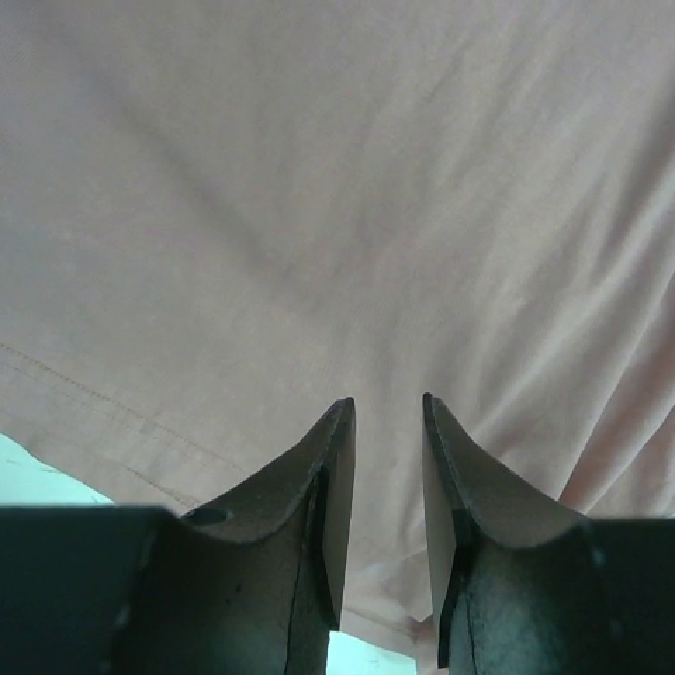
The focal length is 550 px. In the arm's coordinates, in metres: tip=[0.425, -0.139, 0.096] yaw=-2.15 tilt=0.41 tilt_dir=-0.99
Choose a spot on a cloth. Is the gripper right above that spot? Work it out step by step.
Cloth: pixel (229, 217)
Spot straight below the gripper: (352, 285)
Error right in the image ≈ -0.043 m
Error up in the image ≈ 0.031 m
Image right, in the arm's axes = (cos(yaw), sin(yaw)) = (cos(-2.15), sin(-2.15)) = (-0.547, -0.837)
Image up, in the arm's axes = (-sin(yaw), cos(yaw)) = (0.837, -0.547)
Move = error right * image right + error up * image up = -0.043 * (-0.547, -0.837) + 0.031 * (0.837, -0.547) = (0.049, 0.019) m
Goal = tip + move = (0.425, -0.139) + (0.049, 0.019) = (0.474, -0.120) m
Length of the move = sqrt(0.049^2 + 0.019^2) = 0.053 m
Lined up (within 0.02 m)? 0.053 >= 0.02, so no
